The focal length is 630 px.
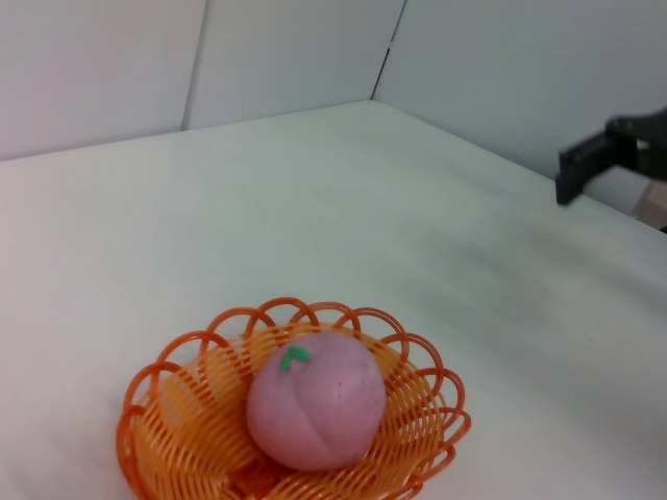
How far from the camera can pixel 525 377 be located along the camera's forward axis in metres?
0.406

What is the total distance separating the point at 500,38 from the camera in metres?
0.787

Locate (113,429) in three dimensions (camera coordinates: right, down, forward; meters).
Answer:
(-0.093, 0.077, 0.279)

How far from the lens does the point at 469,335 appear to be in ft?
1.407

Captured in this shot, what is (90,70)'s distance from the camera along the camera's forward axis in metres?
0.467

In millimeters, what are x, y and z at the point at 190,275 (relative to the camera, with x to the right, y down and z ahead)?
(-85, 14, 395)

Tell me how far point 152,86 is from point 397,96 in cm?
43.0

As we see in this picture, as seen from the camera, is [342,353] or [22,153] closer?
[342,353]

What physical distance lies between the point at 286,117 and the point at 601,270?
1.193ft

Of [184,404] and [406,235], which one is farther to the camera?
[406,235]

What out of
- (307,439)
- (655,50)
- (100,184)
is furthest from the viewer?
(655,50)

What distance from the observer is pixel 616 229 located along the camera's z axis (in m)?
0.711

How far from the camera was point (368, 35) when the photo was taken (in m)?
0.776

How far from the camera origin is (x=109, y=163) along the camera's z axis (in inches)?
19.31

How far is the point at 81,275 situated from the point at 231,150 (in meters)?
0.249

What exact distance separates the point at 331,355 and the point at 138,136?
13.80 inches

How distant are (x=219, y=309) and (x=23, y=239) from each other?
0.402 ft

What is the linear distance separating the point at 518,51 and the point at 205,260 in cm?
54.5

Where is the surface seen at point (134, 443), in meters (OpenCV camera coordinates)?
(-0.070, 0.070, 0.235)

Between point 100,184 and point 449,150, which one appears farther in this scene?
point 449,150

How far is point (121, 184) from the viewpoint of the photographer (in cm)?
46.7

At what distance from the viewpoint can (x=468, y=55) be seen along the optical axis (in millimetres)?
812

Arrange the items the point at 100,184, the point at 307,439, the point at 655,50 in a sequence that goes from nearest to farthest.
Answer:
the point at 307,439 → the point at 100,184 → the point at 655,50
